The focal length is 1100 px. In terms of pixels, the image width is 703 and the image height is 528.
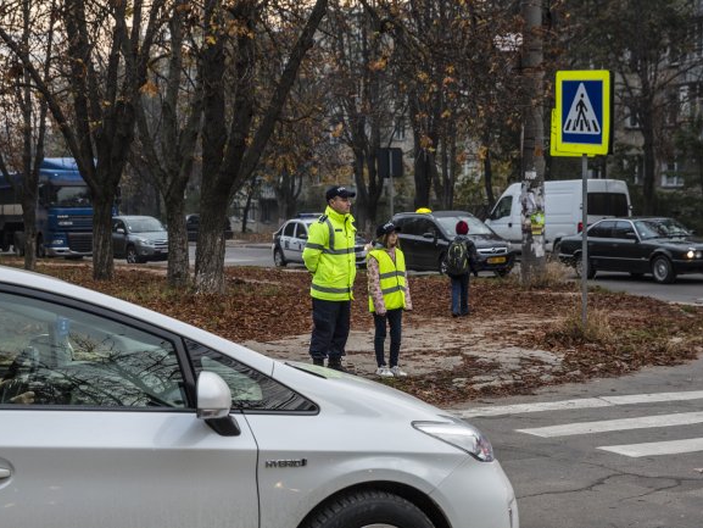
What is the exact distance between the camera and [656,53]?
138 ft

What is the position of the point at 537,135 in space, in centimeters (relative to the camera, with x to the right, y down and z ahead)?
(367, -252, 2155)

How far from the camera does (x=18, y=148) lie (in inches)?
1331

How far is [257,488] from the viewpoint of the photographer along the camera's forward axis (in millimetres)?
3999

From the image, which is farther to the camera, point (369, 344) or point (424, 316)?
point (424, 316)

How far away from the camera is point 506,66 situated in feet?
50.4

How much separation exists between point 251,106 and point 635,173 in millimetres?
37330

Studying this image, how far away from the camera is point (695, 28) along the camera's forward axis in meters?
40.1

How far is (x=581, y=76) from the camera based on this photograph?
42.8 ft

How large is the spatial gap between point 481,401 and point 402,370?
64.1 inches

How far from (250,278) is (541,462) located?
64.5ft

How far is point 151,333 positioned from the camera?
4076 millimetres

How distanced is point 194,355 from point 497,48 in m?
12.0

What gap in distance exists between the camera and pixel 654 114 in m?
45.4

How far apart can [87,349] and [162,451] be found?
50 cm

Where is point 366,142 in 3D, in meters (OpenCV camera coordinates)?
(0.63, -5.22, 47.06)

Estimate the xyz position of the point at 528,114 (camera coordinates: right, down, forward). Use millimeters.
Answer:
(3287, -2789, 20368)

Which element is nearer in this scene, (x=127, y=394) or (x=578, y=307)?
(x=127, y=394)

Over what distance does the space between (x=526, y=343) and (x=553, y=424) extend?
4.76m

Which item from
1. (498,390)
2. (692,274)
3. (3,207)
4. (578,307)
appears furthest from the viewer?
(3,207)

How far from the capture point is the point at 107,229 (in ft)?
83.2

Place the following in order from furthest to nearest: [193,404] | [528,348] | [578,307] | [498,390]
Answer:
[578,307] → [528,348] → [498,390] → [193,404]

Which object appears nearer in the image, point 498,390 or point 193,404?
point 193,404
